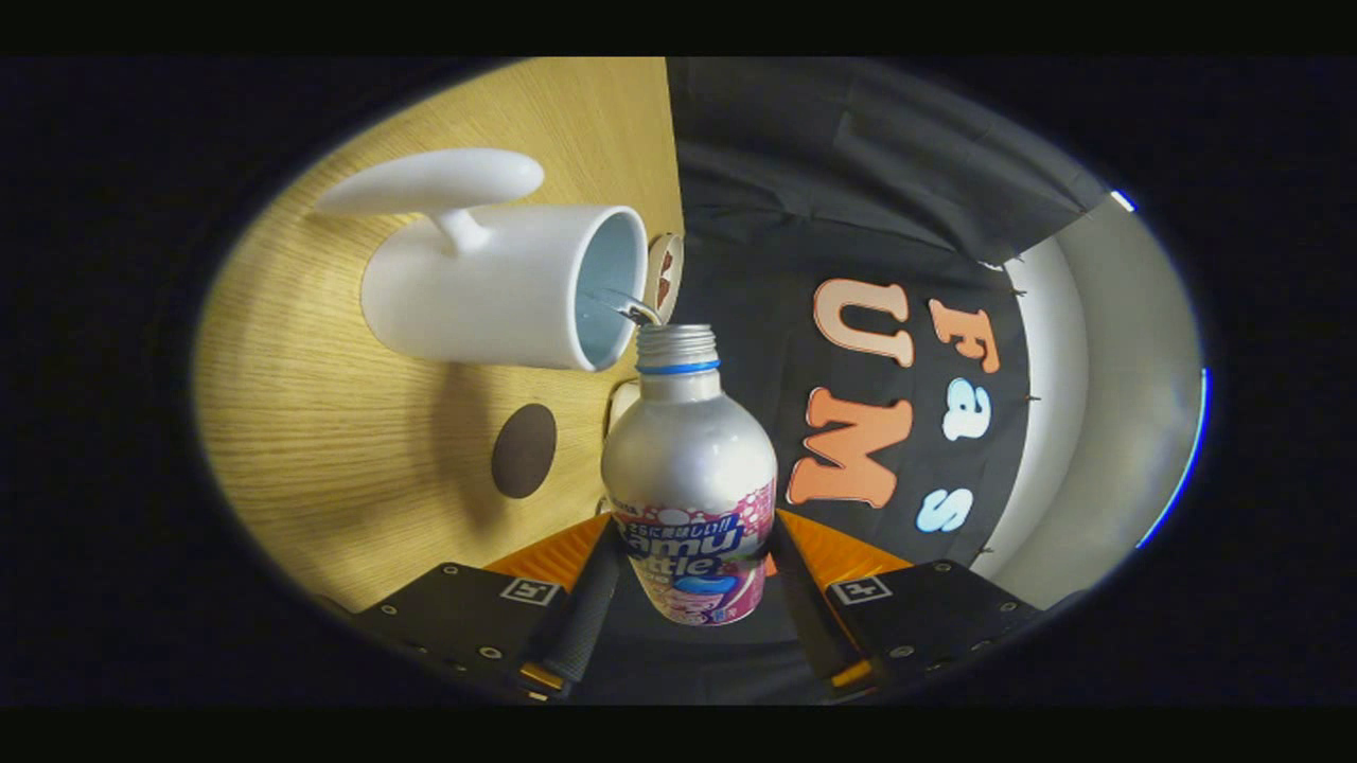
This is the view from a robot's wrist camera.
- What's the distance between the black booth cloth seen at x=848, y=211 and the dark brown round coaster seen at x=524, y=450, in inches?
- about 38.2 inches
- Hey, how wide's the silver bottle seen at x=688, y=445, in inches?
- about 2.4 inches
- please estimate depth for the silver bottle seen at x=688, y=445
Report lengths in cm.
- about 10.5 centimetres
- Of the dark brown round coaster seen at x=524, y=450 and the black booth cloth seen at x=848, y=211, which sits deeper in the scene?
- the black booth cloth
